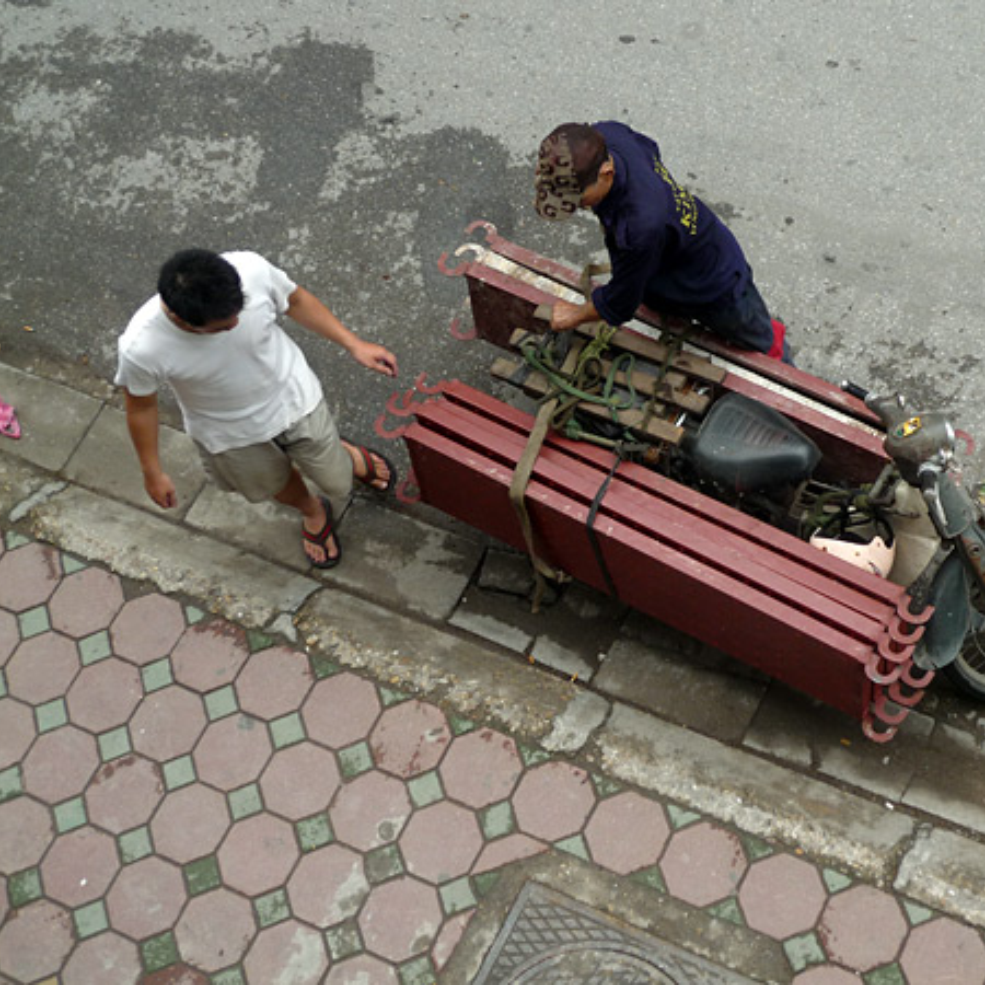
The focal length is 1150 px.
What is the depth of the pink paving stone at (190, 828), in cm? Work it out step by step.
Opposite edges: (151, 823), (229, 823)
Real size ≈ 29.6 cm
Size in the image = 229 - 151 = 78 px
Distance from the camera = focal length * real size / size in the image = 1150 * 29.6 / 78 = 436.4 cm
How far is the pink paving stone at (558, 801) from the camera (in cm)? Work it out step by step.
Opposite edges: (512, 800), (594, 800)
Real size ≈ 31.0 cm
Size in the image = 594 - 512 = 82 px
Distance from the camera = focal length * real size / size in the image = 1150 * 31.0 / 82 = 434.8 cm
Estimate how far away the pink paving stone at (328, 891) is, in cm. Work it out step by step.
Opposite edges: (328, 846), (328, 926)
Real size ≈ 29.2 cm
Size in the image = 926 - 846 = 80 px
Distance from the camera = focal length * real size / size in the image = 1150 * 29.2 / 80 = 419.8 cm
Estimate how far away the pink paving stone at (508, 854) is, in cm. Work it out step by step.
Opposite edges: (471, 872), (545, 845)
Real size ≈ 29.3 cm
Size in the image = sqrt((545 - 471)^2 + (872 - 845)^2) = 79 px
Distance from the camera = focal length * real size / size in the image = 1150 * 29.3 / 79 = 426.5 cm
